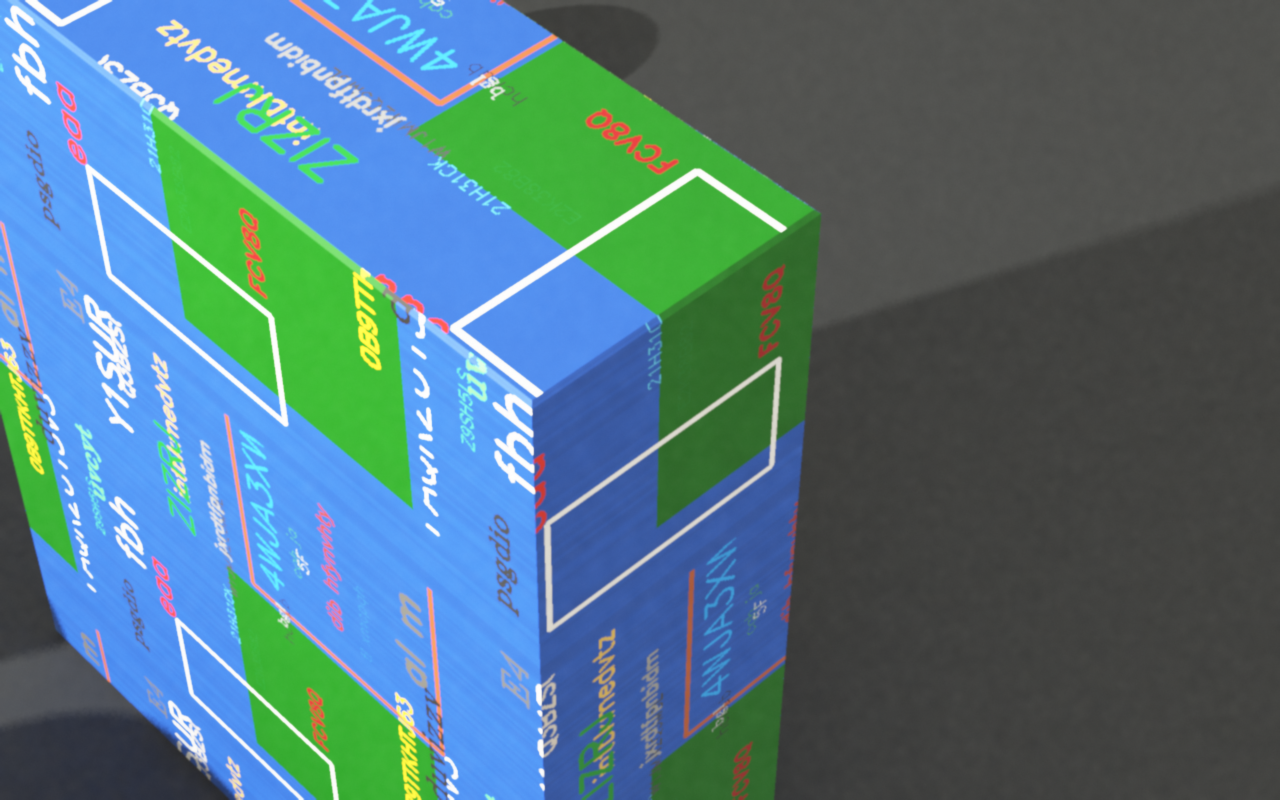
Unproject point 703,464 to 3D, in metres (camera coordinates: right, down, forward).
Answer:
(0.010, 0.010, 0.400)

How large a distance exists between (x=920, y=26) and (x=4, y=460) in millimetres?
294

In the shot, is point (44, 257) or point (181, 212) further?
point (44, 257)

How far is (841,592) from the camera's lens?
0.60 metres

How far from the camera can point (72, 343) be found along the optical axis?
47.9cm

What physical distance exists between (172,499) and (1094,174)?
31.5 centimetres

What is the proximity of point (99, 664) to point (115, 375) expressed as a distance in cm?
12.4

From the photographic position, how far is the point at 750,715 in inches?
18.34

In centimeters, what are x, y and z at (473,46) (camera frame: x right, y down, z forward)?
(-2.7, -5.7, 41.0)

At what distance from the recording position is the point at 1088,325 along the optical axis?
659 mm

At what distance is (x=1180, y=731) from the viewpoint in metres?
0.57

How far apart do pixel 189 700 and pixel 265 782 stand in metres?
0.03

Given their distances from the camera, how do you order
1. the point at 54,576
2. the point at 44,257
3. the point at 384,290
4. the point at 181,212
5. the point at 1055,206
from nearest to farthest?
the point at 384,290
the point at 181,212
the point at 44,257
the point at 54,576
the point at 1055,206

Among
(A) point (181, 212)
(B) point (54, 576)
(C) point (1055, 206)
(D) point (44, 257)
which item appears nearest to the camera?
(A) point (181, 212)

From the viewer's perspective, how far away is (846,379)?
645 mm

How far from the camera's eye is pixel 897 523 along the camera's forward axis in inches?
24.08

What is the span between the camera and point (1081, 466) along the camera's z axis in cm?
62.5

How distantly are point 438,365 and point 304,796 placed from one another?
17.3 cm

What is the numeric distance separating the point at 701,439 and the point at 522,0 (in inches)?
14.92

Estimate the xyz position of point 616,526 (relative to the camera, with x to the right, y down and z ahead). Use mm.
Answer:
(-4, 19, 391)

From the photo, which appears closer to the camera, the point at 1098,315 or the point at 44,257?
the point at 44,257

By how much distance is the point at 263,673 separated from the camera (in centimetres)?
49.5
